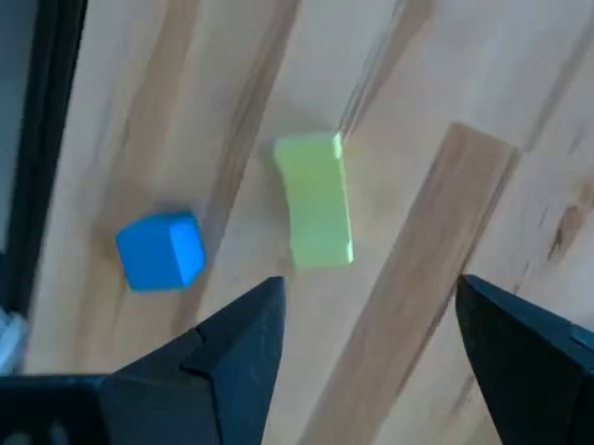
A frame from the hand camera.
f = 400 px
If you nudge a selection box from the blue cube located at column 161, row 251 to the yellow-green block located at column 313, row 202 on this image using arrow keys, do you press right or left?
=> right
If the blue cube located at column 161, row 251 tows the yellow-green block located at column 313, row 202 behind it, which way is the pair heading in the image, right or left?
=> left
